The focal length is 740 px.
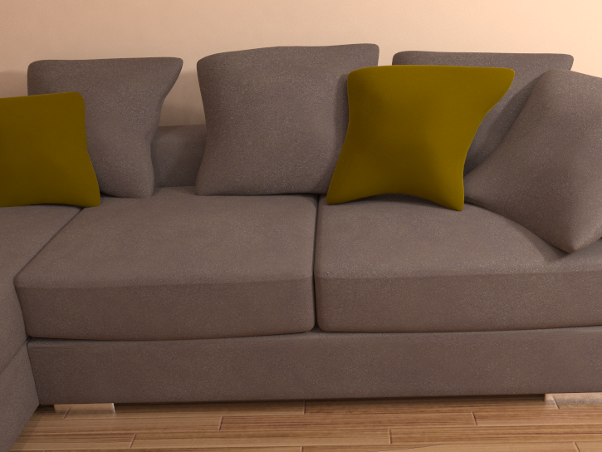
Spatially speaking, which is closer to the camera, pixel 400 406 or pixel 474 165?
pixel 400 406

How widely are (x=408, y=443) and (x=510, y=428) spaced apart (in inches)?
13.5

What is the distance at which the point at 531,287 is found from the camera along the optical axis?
2.32 metres

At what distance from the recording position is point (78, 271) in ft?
7.95

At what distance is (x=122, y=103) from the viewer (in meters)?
3.15

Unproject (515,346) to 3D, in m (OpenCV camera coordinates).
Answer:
(0.70, 0.39, 2.41)

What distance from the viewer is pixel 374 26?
348cm

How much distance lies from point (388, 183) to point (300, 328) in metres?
0.69

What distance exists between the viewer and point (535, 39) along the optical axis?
11.4 feet

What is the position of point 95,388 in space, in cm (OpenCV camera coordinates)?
(-72, 57, 255)

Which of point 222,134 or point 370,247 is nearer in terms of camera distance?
point 370,247

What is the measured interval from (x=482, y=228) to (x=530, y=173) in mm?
248

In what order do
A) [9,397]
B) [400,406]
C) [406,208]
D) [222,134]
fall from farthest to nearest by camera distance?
[222,134] > [406,208] > [400,406] > [9,397]

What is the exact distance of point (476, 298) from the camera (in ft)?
7.70

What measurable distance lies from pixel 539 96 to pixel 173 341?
156 cm

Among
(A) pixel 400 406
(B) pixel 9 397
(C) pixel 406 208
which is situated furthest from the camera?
(C) pixel 406 208

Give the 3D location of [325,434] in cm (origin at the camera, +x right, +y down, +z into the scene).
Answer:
(8, 69, 242)

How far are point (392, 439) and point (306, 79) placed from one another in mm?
1438

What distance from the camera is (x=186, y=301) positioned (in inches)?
94.3

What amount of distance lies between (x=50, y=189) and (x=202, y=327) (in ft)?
3.43

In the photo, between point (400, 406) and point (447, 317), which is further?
point (400, 406)

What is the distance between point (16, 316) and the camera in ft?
7.91

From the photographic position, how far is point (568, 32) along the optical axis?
345 centimetres
